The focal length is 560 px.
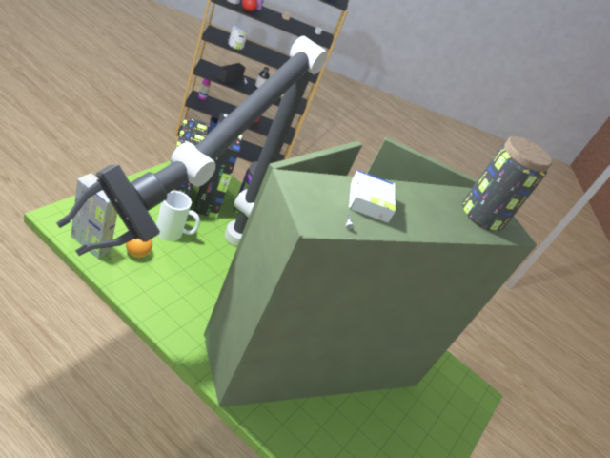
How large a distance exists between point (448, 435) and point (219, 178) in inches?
31.98

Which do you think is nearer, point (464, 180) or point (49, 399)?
point (464, 180)

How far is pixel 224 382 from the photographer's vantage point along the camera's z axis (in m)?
1.080

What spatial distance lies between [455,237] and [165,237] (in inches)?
28.71

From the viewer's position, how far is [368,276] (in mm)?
933

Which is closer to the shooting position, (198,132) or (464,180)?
(464,180)

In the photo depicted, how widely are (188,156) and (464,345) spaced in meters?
2.162

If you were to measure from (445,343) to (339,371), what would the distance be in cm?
24.2

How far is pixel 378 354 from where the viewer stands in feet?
3.764

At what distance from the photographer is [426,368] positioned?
1269 millimetres

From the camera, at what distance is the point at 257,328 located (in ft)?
3.118

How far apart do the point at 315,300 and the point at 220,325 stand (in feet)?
0.874

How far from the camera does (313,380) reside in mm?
1141

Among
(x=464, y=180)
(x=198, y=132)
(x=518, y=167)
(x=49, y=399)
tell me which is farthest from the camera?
(x=49, y=399)

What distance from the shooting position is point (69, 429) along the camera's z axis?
1805mm

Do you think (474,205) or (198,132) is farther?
(198,132)

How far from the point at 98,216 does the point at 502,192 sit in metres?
0.815

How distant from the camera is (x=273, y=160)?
4.258 feet

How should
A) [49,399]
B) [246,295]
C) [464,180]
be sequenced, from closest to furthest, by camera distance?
1. [246,295]
2. [464,180]
3. [49,399]

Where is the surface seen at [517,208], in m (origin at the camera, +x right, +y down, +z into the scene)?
(0.371, -0.036, 0.979)

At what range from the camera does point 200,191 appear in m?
1.442

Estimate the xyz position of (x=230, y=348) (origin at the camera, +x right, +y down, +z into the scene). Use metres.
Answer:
(-0.141, 0.226, 1.058)

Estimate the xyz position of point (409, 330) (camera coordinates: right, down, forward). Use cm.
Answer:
(20.8, 20.2, 111.3)
